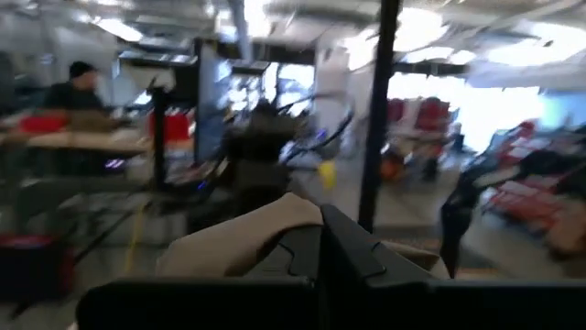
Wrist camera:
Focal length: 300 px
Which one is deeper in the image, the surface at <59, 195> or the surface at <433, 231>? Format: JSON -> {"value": "surface at <433, 231>"}
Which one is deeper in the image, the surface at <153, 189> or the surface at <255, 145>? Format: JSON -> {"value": "surface at <153, 189>"}
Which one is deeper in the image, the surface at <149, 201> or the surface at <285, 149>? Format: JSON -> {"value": "surface at <149, 201>"}
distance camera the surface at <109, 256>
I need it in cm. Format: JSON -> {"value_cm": 248.7}
